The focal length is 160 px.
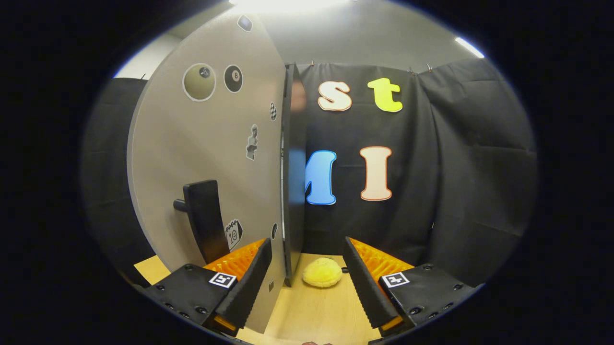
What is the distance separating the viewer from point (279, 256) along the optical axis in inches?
17.33

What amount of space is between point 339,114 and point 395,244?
0.945 meters

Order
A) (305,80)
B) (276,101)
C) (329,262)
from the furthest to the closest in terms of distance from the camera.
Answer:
(305,80) > (329,262) > (276,101)

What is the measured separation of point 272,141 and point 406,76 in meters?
1.090

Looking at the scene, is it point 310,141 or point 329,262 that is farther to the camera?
point 310,141

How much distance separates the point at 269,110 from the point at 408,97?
3.001 feet

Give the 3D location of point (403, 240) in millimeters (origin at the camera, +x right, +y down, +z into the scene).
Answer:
(569, 439, 778)

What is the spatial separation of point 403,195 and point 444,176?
328 mm

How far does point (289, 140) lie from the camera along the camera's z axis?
41.4cm

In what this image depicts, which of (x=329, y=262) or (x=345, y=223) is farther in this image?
(x=345, y=223)

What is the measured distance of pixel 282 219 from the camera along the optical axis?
1.485ft

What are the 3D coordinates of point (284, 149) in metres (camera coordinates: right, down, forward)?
(-0.072, -0.090, 0.412)

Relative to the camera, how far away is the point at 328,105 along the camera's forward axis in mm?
812

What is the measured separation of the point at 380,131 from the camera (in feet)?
2.546

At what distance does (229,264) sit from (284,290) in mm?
578

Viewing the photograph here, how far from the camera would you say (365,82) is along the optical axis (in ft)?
2.502

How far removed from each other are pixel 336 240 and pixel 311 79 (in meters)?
1.151

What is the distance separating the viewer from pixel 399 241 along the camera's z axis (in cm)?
78.3

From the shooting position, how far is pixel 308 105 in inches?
32.55

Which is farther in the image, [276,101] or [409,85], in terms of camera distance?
[409,85]

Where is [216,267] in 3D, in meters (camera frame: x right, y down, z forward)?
(-0.069, 0.074, 0.082)

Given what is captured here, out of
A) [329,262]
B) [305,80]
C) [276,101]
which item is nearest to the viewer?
[276,101]

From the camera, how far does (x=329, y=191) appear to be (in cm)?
83.6
